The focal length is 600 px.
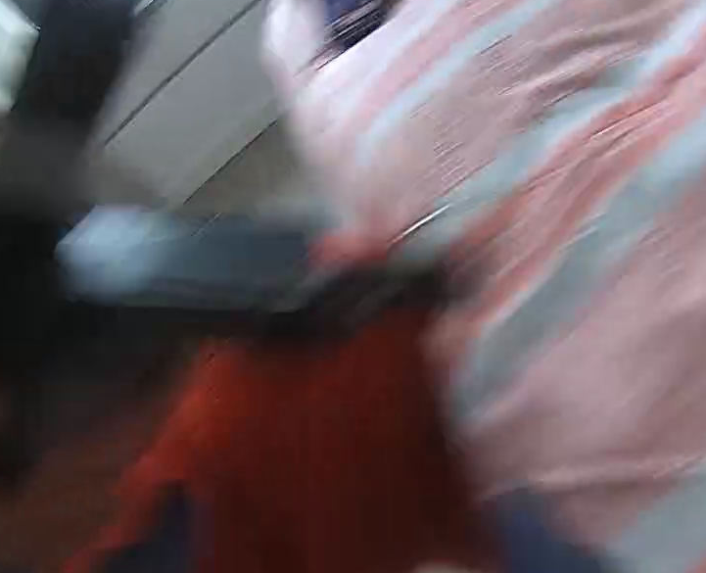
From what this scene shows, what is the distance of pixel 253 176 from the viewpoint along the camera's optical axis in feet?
6.366

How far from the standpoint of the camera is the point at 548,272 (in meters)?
0.264

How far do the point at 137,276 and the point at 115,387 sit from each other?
1.63 inches

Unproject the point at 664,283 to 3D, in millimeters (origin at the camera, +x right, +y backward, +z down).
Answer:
(123, -216, -3)

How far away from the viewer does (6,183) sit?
126mm

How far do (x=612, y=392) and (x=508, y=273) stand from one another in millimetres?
85

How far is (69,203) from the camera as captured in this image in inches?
5.31

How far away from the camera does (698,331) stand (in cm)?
19.5

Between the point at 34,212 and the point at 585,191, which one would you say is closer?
the point at 34,212

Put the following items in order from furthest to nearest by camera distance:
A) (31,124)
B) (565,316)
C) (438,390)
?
(438,390)
(565,316)
(31,124)

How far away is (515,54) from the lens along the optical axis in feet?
1.181

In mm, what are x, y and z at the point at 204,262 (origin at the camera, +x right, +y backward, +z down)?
(-37, -147, -6)

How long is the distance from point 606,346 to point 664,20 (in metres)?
0.208

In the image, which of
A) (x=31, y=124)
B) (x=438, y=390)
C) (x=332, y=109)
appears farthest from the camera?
(x=332, y=109)

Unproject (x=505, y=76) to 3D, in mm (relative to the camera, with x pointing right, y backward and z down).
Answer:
(94, -352, -131)

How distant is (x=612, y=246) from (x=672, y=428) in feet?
0.284

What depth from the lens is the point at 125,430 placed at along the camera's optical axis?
0.569 ft

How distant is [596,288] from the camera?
0.790 feet

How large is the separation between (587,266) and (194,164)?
198.0 centimetres

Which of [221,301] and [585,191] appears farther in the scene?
[585,191]

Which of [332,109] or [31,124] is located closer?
[31,124]

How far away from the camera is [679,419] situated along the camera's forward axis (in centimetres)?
18.7

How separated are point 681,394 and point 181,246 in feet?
0.567
